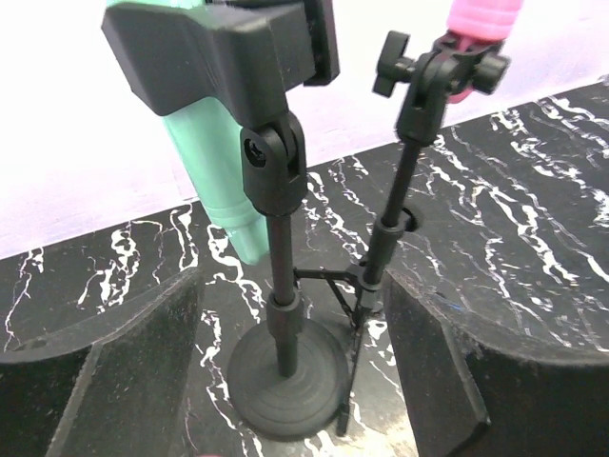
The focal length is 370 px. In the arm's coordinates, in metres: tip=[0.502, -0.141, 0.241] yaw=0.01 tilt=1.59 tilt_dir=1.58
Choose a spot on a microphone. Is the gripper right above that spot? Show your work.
Microphone: at (481, 21)
Spot straight below the gripper: (294, 420)
Error right in the picture ≈ 0.088 m
Error up in the picture ≈ 0.105 m
Picture right, in the arm's axes = (cos(yaw), sin(yaw)) = (cos(0.01), sin(0.01)) = (1.000, 0.010)
Picture up, in the arm's axes = (-sin(yaw), cos(yaw)) = (-0.010, 1.000)
Move = error right · picture right + error up · picture up = 0.088 · (1.000, 0.010) + 0.105 · (-0.010, 1.000) = (0.087, 0.106) m
New position = tip + move = (0.502, -0.141) + (0.087, 0.106) = (0.589, -0.035) m
Distance to move = √(0.087² + 0.106²) = 0.137 m
Lined up (within 0.02 m)? 0.137 ≥ 0.02, so no
